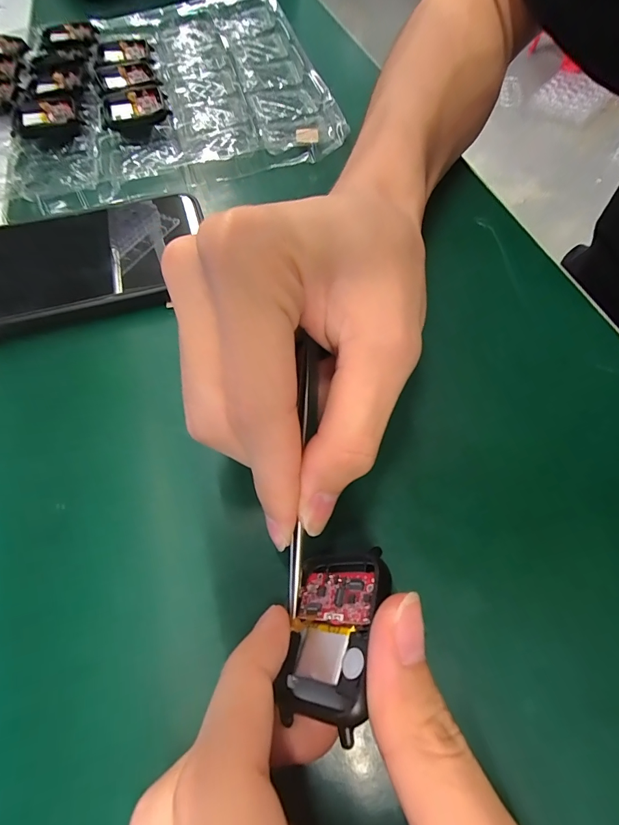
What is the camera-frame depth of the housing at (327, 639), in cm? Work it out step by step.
Edges: (378, 547), (340, 743)
True size parallel to the image plane ≈ 6.0 cm
Size in the image = √((378 - 340)² + (743 - 547)²) = 200 px
Focal length ≈ 380 px
Depth = focal length · true size / size in the image = 380 · 6.0 / 200 = 11.4 cm
